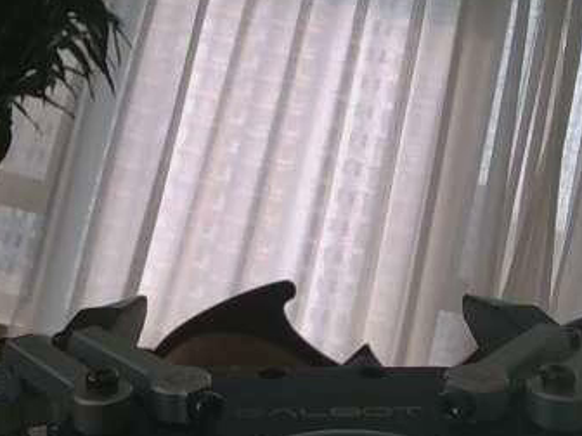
What distance is the spot at pixel (336, 28) from the camera at? Answer: approx. 2.42m
So how far away from us is the spot at pixel (253, 281) in this picture? Answer: approx. 2.37m
Quick check: how far is the spot at pixel (191, 166) from the spot at pixel (499, 89)? Answer: approx. 1.13m
What's the as-the-crow-flies distance from the spot at pixel (489, 116) to the spot at pixel (336, 28)? Answer: approx. 0.63m
What's the distance to the spot at pixel (501, 192) from the camera position? Answer: approx. 2.39m
